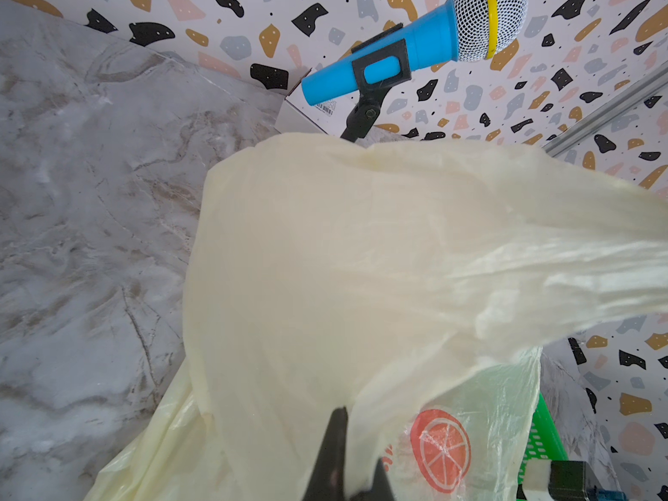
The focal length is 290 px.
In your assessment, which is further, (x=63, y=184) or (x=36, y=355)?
(x=63, y=184)

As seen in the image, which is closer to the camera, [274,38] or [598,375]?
[274,38]

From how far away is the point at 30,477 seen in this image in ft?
0.700

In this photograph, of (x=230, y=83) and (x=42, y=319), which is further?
(x=230, y=83)

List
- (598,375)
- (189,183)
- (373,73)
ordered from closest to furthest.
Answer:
(373,73)
(189,183)
(598,375)

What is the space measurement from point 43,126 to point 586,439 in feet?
3.118

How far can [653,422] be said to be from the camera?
1.743ft

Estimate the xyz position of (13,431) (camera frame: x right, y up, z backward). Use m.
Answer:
(-0.233, -0.123, -0.218)

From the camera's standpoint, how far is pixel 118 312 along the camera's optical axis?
0.271 metres

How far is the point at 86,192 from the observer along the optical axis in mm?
296

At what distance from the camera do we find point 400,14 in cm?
40.4

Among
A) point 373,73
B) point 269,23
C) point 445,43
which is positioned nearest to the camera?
point 445,43

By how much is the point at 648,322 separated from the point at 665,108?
0.403m

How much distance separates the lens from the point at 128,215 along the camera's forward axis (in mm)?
304

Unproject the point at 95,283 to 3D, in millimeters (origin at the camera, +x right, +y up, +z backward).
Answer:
(-213, -28, -271)

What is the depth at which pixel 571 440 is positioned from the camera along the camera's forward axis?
50.7cm

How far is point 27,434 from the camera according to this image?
221 mm

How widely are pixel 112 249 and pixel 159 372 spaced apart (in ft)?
0.389

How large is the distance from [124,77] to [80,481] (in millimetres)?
378

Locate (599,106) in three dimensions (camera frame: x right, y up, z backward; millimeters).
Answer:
(580, 293, -602)

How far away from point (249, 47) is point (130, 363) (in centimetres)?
39.5

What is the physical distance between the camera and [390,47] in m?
0.228

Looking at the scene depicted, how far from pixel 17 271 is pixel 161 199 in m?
0.123
